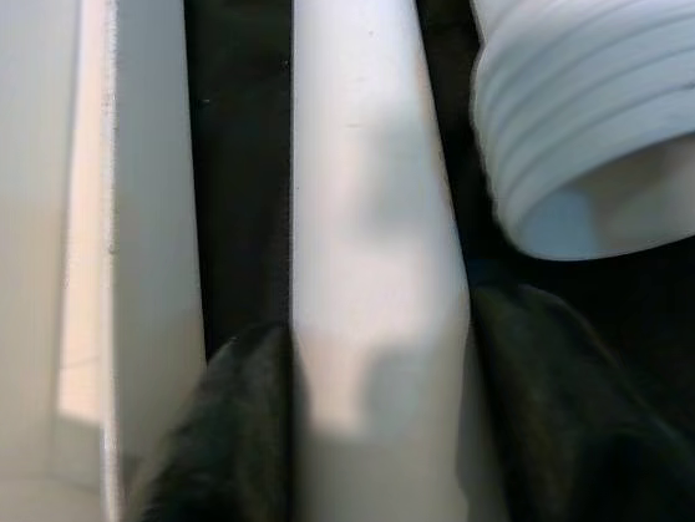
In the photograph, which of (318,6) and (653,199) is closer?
(653,199)

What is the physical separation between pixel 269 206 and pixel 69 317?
0.06 m

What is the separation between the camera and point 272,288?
0.12m

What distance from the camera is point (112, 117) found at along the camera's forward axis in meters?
0.11

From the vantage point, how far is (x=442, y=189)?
0.347 feet

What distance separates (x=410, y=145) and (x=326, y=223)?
2.5cm

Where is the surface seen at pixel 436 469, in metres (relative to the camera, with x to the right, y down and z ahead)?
(0.014, 0.032, 0.079)

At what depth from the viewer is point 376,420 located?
8.1 centimetres

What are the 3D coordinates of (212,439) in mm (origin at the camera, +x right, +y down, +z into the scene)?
(-17, 22, 62)

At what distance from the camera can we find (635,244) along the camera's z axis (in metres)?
0.09

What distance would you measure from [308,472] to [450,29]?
0.357ft

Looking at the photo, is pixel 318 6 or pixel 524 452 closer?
pixel 524 452

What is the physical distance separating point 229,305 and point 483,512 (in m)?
0.07

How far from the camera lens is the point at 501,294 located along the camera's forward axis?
0.288 ft

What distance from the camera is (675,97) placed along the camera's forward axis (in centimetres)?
6.5

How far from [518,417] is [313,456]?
1.32 inches

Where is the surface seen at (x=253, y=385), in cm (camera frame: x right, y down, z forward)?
(-1.4, 1.8, 7.4)

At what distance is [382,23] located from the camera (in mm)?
121

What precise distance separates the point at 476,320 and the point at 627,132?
0.04 meters

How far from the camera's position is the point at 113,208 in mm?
101
